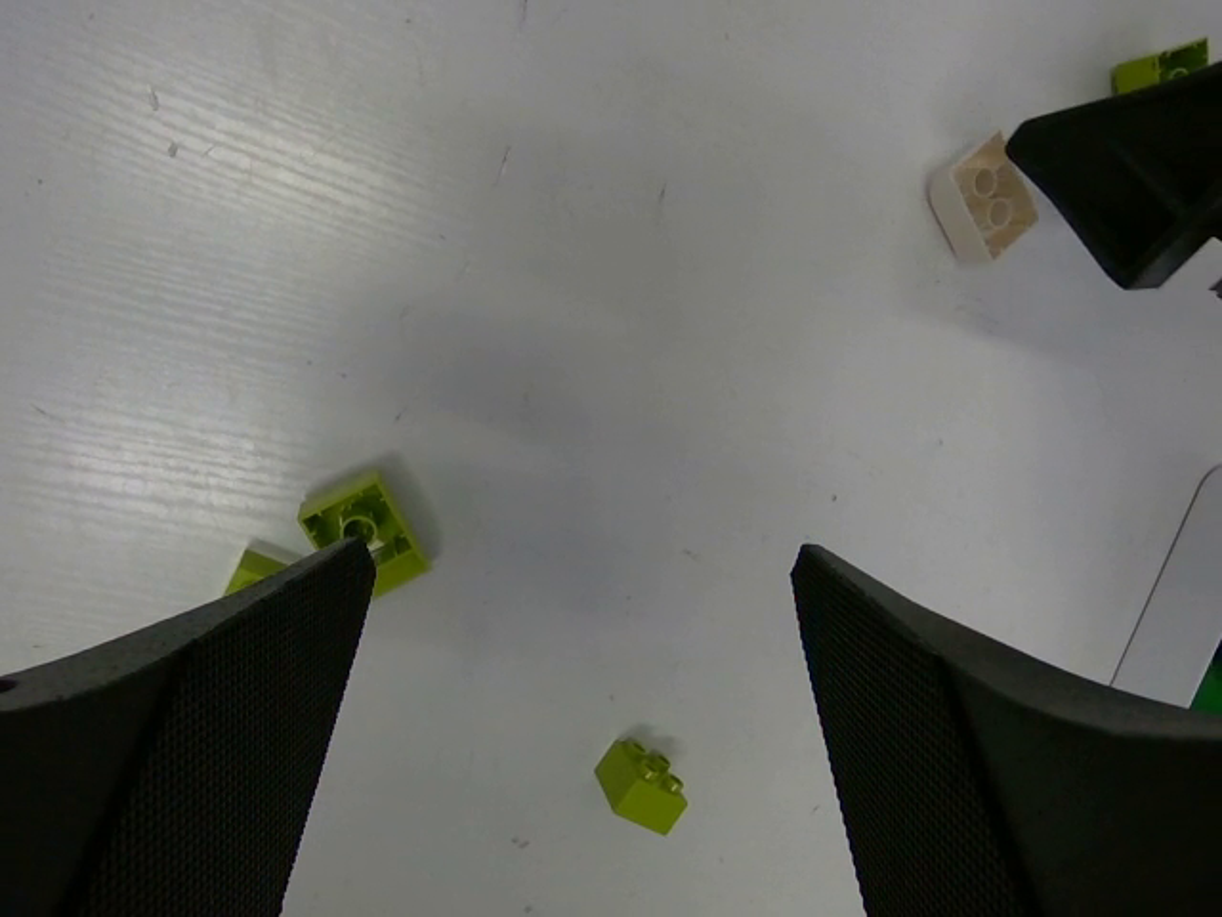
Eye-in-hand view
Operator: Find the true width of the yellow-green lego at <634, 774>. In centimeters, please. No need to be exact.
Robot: 4cm
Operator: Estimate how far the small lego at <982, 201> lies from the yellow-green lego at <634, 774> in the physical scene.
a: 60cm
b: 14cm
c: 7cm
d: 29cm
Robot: d
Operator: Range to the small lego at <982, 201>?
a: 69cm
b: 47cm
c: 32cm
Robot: c
